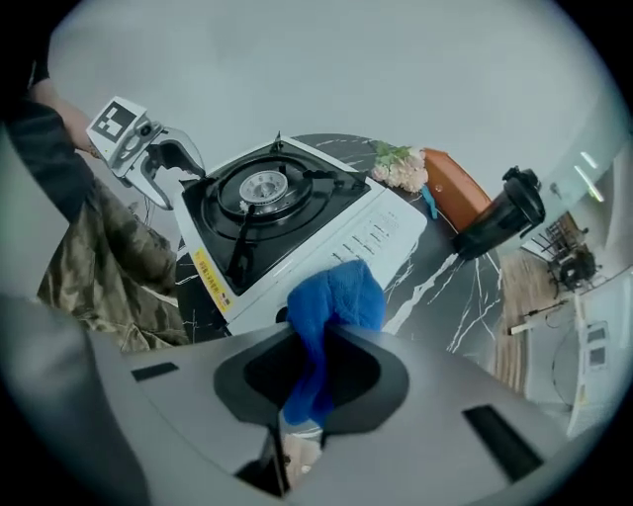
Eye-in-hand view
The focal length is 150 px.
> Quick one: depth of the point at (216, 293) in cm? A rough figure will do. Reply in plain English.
In camera coordinates, the point at (216, 293) has a depth of 13 cm.
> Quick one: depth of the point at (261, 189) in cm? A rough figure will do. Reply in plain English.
In camera coordinates, the point at (261, 189) has a depth of 19 cm.
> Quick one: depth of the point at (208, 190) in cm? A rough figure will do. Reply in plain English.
In camera coordinates, the point at (208, 190) has a depth of 19 cm.
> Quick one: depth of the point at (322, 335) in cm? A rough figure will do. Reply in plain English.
In camera coordinates, the point at (322, 335) has a depth of 9 cm.
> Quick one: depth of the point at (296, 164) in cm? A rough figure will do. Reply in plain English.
In camera coordinates, the point at (296, 164) has a depth of 22 cm.
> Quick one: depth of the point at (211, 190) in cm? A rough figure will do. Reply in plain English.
In camera coordinates, the point at (211, 190) has a depth of 19 cm.
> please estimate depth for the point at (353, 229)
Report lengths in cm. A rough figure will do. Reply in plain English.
In camera coordinates, the point at (353, 229) has a depth of 16 cm.
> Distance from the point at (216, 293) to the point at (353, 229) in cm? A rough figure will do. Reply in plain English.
The direct distance between the point at (353, 229) and the point at (216, 293) works out to 16 cm.
